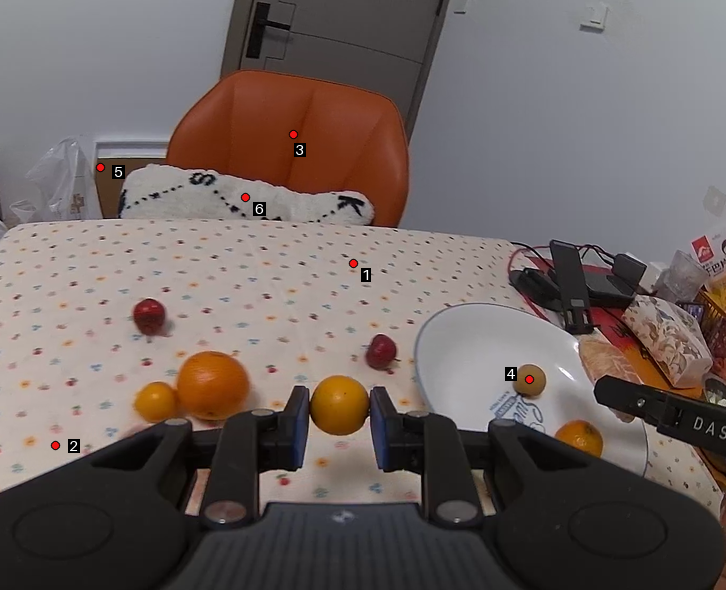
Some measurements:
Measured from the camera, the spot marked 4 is 0.293 meters away.
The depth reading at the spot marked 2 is 0.164 meters.
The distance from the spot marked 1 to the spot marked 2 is 0.333 meters.
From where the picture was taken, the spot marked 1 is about 0.427 meters away.
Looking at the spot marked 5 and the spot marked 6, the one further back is the spot marked 5.
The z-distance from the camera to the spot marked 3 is 0.747 meters.
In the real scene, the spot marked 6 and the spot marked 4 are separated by 0.562 meters, point to point.
